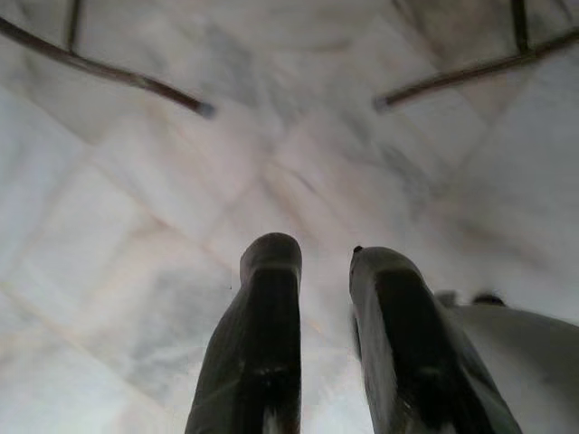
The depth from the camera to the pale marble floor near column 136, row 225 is 66.9 cm.
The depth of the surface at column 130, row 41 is 79.9 cm.
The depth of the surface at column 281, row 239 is 9.9 cm.
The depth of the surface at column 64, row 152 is 74.8 cm.
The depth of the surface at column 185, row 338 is 63.8 cm.
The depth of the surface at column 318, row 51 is 76.3 cm.
